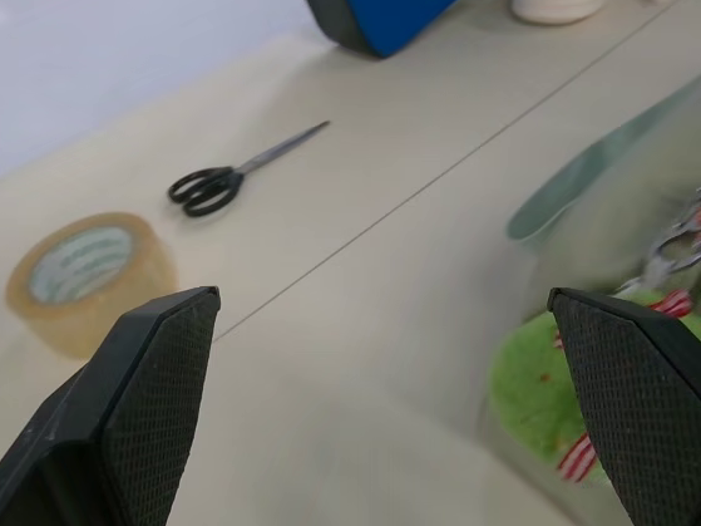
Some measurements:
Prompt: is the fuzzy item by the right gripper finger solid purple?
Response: No, it's bright green with some red and white striped bits.

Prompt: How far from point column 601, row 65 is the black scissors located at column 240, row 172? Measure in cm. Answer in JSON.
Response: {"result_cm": 35.2}

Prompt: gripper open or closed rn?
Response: open

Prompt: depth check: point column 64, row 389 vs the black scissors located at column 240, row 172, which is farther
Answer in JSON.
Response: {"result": "black scissors located at column 240, row 172"}

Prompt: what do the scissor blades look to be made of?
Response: metal

